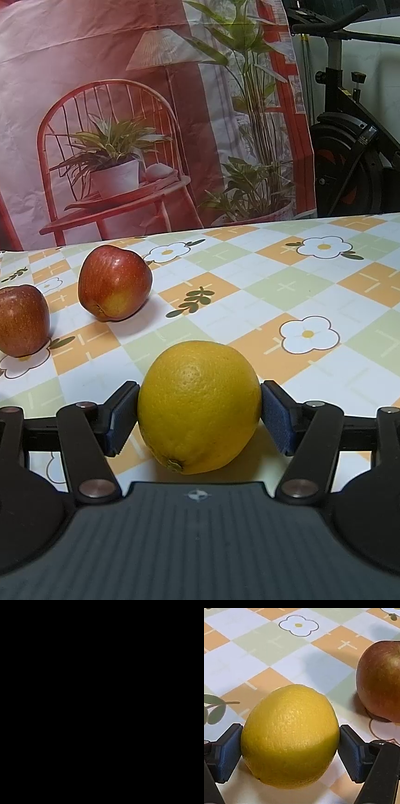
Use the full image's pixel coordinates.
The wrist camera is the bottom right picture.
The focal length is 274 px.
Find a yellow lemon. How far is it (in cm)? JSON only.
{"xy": [291, 735], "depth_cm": 12.6}
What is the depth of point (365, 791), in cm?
6.8
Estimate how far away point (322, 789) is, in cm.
16.2
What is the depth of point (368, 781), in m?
0.074
